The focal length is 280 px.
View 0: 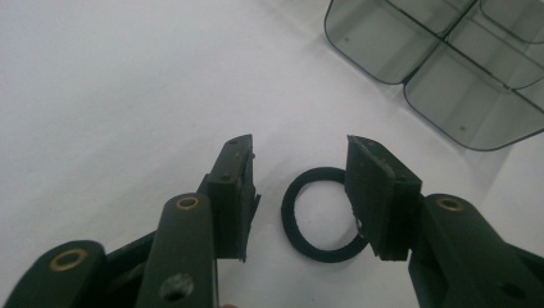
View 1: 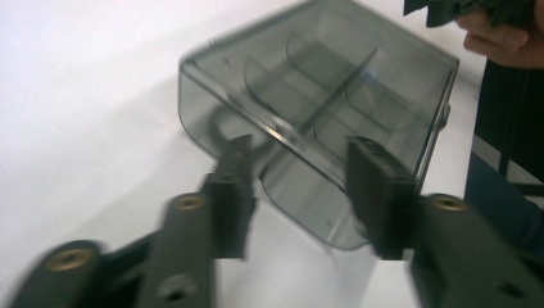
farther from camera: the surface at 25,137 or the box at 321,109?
box at 321,109
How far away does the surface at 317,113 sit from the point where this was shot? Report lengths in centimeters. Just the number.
20.7
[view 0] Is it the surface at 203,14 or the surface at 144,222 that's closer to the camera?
surface at 144,222
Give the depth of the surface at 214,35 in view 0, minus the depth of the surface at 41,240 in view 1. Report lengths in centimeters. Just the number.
5.3
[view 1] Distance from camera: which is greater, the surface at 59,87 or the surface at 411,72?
surface at 411,72
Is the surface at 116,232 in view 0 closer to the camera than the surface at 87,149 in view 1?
yes
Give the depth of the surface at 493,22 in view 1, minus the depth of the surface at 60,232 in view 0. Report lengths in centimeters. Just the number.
14.2
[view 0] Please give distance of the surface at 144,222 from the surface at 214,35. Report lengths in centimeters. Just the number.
11.3
